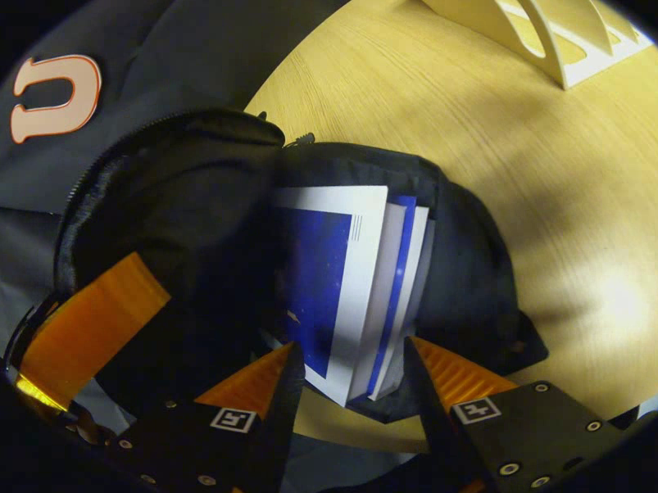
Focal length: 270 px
Judging by eye, the surface at [229, 393] is 0.083 meters from the camera.
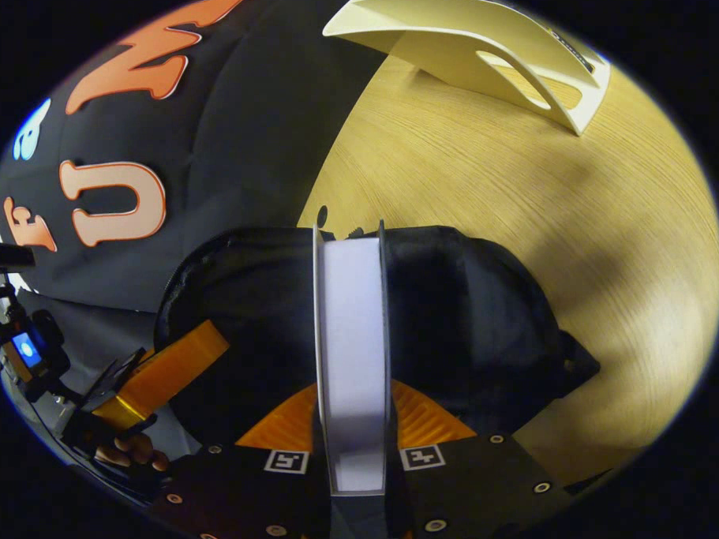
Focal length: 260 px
Judging by eye, the surface at [475, 172] is 0.247 meters from the camera.
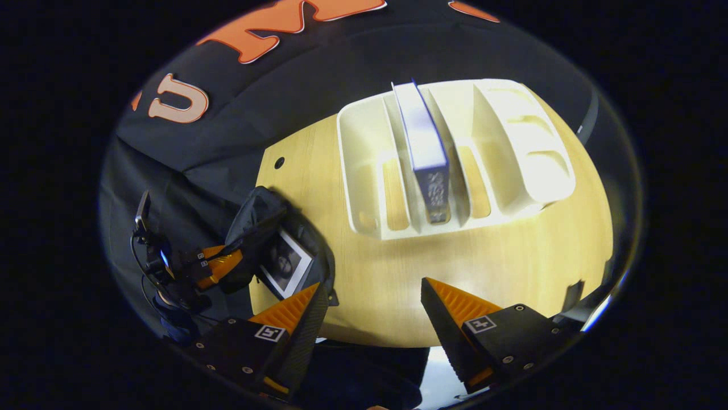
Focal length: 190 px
Judging by eye, the surface at [468, 156] is 0.330 meters from the camera.
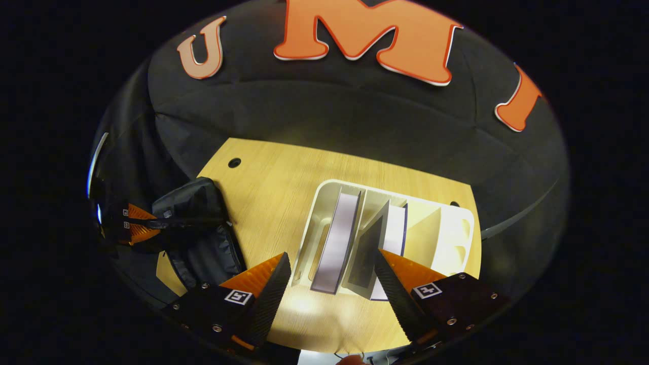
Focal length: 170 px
Judging by eye, the surface at [247, 124] is 0.513 meters from the camera.
